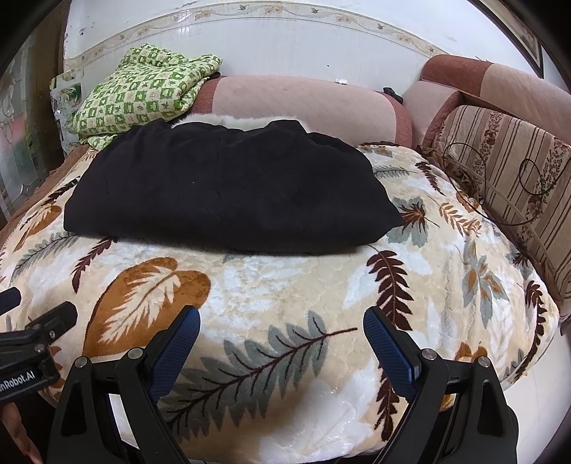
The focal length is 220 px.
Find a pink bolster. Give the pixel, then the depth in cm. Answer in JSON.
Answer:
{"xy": [303, 104], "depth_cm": 58.4}

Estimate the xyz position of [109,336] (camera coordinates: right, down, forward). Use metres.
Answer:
(-0.168, 0.088, 0.150)

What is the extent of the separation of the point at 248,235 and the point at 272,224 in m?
0.027

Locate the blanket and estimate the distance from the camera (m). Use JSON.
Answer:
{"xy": [428, 271], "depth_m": 0.244}

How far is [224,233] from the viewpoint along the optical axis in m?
0.222

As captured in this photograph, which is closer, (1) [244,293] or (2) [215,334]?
(2) [215,334]

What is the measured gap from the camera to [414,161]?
0.582m

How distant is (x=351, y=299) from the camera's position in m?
0.212

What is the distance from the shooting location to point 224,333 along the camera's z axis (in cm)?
17.3

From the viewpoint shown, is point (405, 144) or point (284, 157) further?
point (405, 144)

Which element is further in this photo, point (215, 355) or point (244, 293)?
point (244, 293)

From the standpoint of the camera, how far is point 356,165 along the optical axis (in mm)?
277

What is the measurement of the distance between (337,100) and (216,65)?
48.9 centimetres

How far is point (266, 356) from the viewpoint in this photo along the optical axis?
16.3 centimetres

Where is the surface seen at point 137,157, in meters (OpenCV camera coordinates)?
(-0.187, -0.114, 0.222)

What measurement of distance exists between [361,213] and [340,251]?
5.8 centimetres

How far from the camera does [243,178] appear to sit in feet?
0.740

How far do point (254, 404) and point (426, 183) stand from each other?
1.974ft

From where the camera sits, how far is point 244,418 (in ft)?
0.415
